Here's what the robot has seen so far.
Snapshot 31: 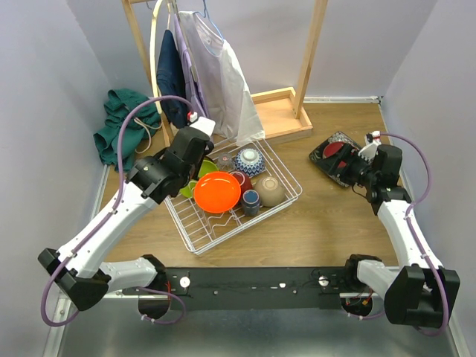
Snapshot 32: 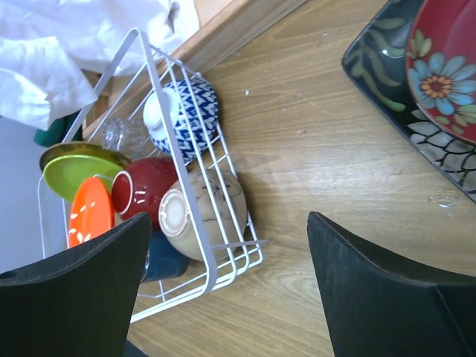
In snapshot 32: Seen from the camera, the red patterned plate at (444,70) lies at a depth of 8.4 inches.
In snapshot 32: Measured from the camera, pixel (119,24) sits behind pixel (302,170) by 3.1 inches.
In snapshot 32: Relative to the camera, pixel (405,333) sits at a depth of 2.5 inches.
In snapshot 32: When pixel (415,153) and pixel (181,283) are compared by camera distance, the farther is pixel (181,283).
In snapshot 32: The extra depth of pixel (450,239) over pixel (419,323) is 6.4 inches.
